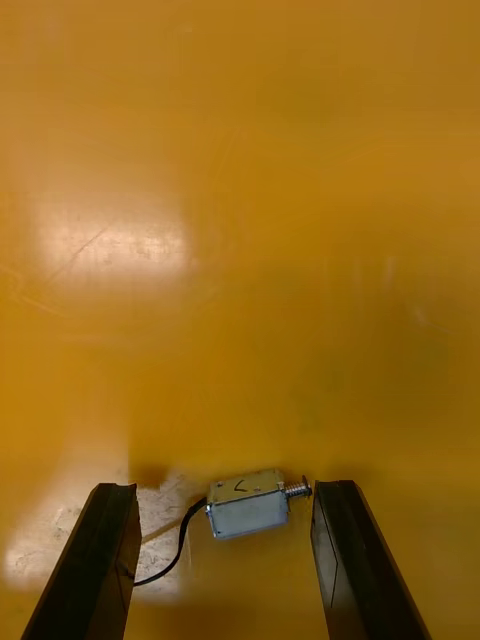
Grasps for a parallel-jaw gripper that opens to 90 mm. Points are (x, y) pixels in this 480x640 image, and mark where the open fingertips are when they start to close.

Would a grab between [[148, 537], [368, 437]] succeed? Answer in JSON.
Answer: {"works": true}

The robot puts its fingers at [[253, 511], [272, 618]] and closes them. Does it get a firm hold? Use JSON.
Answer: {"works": false, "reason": "finger_hits_object"}

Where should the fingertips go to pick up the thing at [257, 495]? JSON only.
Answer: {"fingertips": [[251, 438], [267, 551]]}

